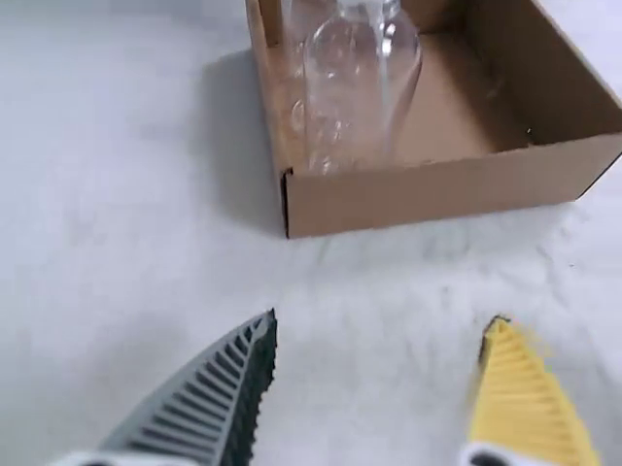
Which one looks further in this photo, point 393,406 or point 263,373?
point 393,406

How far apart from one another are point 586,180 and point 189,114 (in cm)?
22.0

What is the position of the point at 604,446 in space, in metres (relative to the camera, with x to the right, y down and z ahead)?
(0.124, 0.088, 0.179)

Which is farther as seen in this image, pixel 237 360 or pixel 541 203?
pixel 541 203

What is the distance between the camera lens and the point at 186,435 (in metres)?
0.084

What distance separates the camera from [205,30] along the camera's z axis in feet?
1.023

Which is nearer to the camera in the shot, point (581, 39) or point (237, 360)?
point (237, 360)

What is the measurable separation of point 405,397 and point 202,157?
162mm

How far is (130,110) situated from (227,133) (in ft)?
0.211

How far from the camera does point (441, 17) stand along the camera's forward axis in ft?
1.008

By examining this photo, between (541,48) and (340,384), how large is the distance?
0.208 metres

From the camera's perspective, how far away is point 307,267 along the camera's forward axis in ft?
0.665

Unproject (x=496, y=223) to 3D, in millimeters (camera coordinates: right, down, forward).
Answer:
(95, -4, 218)

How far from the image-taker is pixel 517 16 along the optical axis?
25.6 centimetres

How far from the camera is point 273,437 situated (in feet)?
0.564

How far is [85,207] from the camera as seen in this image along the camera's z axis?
228mm

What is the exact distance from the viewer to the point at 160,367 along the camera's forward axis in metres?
0.186

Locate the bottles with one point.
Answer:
[355,79]
